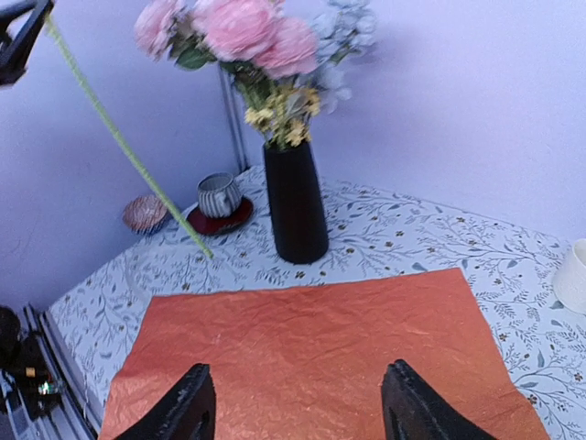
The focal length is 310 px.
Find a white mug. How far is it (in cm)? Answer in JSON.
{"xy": [218, 192], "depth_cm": 64.5}
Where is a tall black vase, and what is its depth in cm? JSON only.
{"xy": [299, 229], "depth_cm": 50.8}
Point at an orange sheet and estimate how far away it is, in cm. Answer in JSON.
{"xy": [299, 357], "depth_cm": 39.3}
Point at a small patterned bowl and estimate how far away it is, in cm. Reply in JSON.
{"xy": [145, 215], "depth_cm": 71.2}
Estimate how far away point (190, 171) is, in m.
0.830
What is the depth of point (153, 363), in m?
0.392
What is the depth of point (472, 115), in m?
0.504
